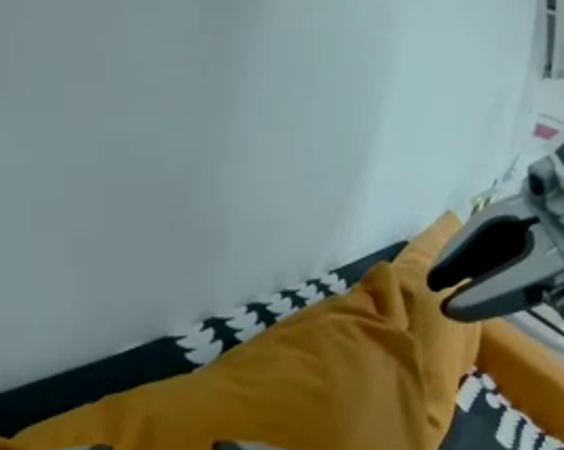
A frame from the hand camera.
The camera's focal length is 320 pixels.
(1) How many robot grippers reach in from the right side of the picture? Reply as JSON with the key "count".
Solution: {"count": 1}
(2) distance camera the point at column 64, row 341
Answer in a sentence.
Solution: From the viewpoint of this photo, the point at column 64, row 341 is 205 mm away.
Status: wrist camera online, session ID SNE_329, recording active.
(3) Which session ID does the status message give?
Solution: The session ID is SNE_329.
(4) In this photo, does the white wall near column 17, row 77 lie less than 300 mm from the point the shot was taken from? (Y/N)
Solution: Y
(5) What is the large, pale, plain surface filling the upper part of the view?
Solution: It is a wall.
(6) Is the point at column 288, row 146 less than 100 mm out from the lens? (Y/N)
Solution: N
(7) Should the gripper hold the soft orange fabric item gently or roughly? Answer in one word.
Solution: Gently
